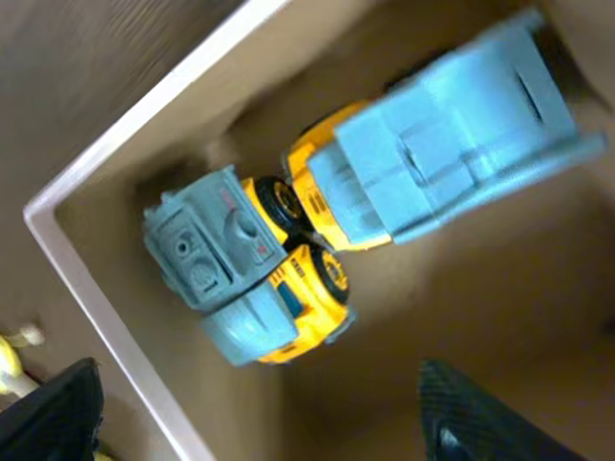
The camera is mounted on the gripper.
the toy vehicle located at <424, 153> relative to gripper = 56 mm right, then 38 mm up, then 60 mm forward
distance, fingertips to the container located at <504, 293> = 167 mm
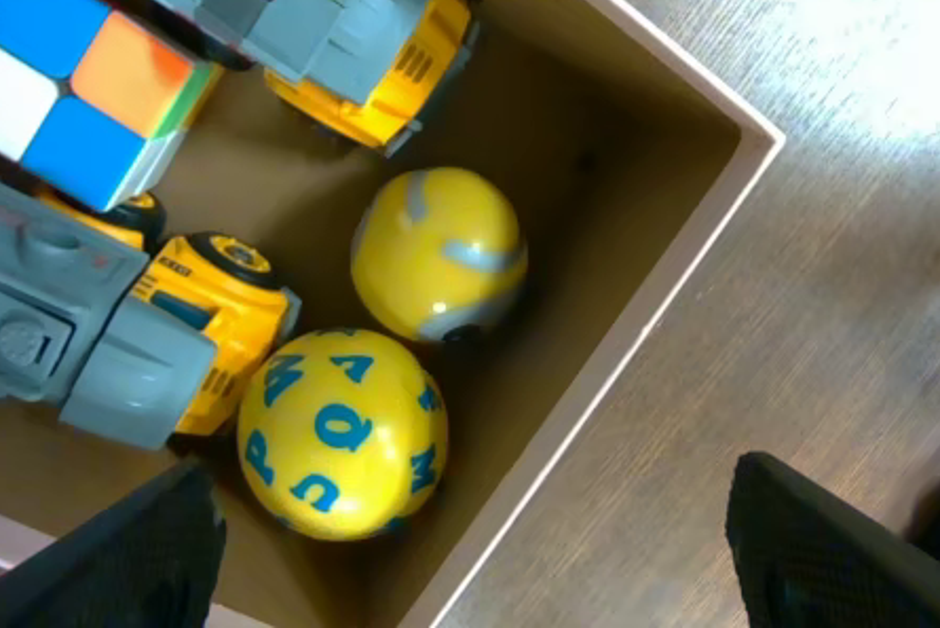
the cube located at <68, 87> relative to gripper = 110 mm left, then 31 mm up, then 111 mm forward
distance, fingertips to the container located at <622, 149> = 176 mm
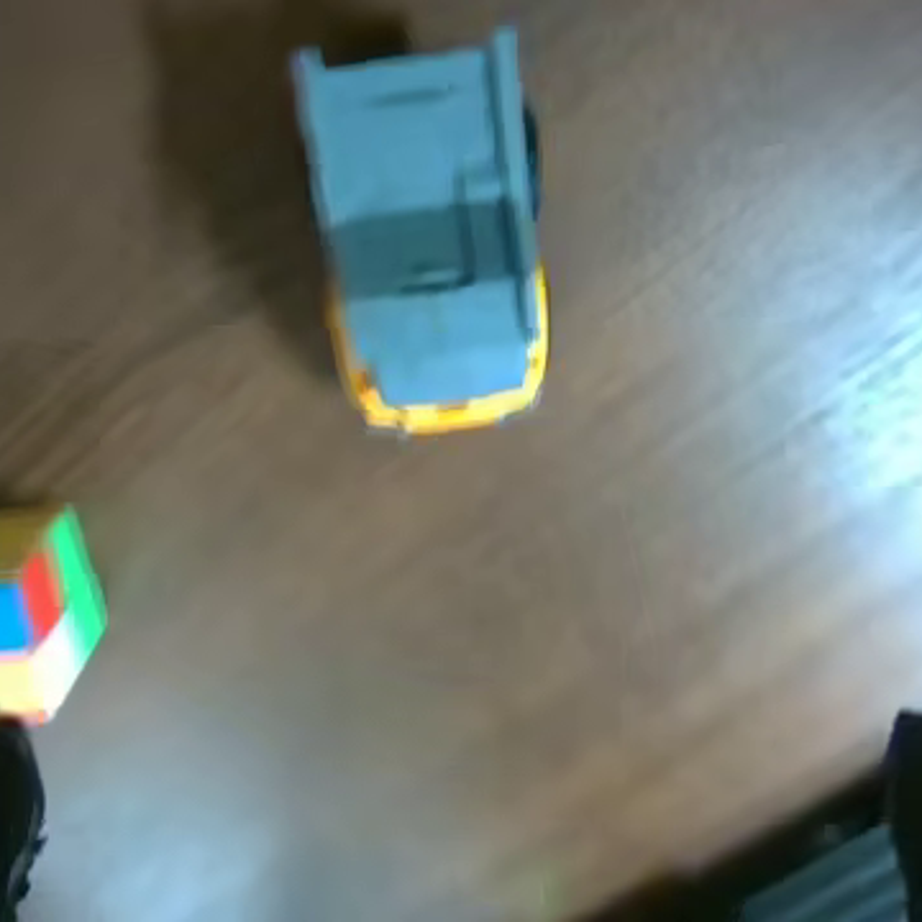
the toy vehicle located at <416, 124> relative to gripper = 6 mm left, then 62 mm up, then 125 mm forward
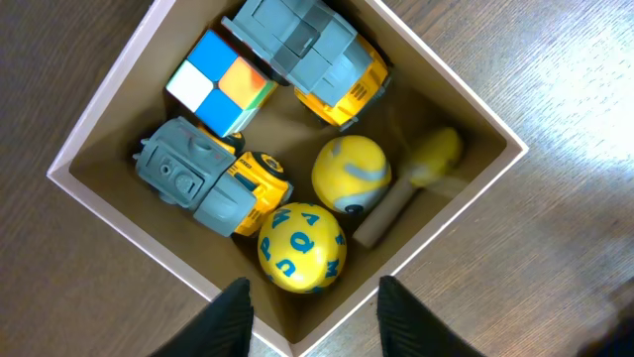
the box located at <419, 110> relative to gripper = 80 mm right, then 9 mm up, then 180 mm forward
